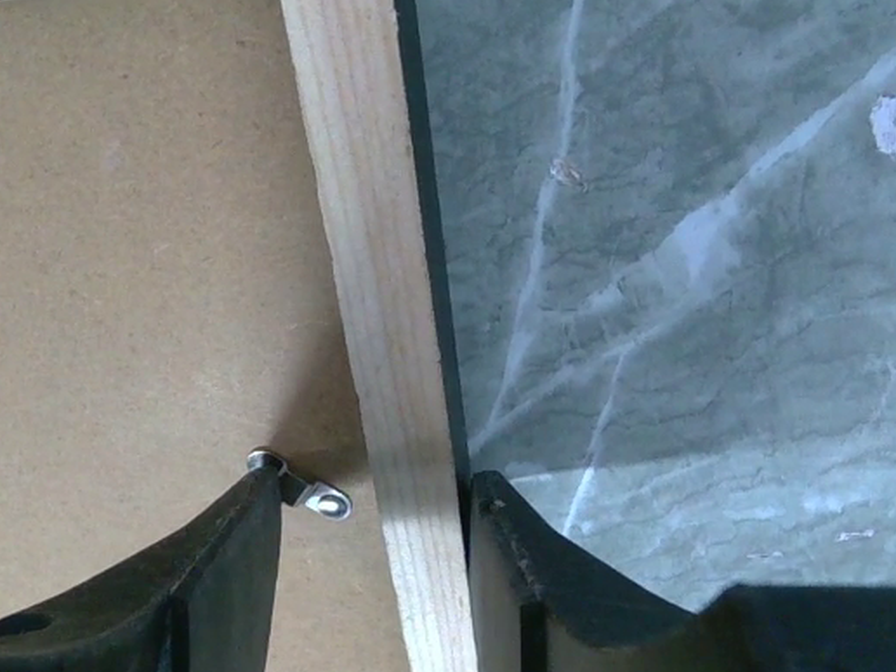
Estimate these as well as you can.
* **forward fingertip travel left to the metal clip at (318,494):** 5 mm
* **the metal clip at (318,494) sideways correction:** left by 13 mm
